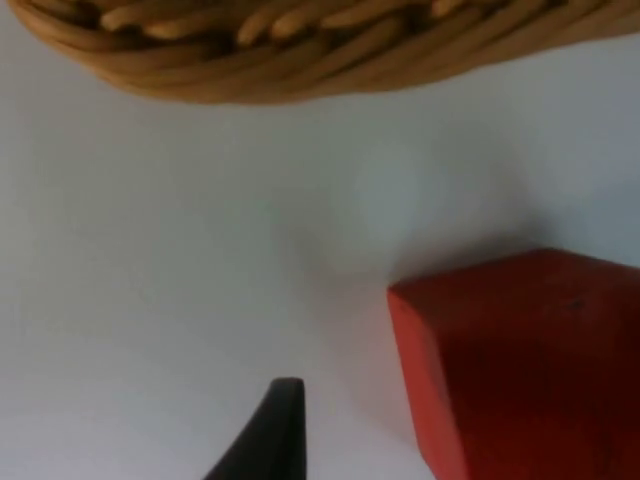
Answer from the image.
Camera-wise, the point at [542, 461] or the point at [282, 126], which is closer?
the point at [542, 461]
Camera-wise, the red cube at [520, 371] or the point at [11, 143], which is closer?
the red cube at [520, 371]
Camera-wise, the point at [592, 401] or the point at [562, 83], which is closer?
the point at [592, 401]
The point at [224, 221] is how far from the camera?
approx. 0.164 m
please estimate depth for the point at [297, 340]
approx. 0.169 m
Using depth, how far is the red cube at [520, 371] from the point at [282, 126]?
approx. 0.086 m
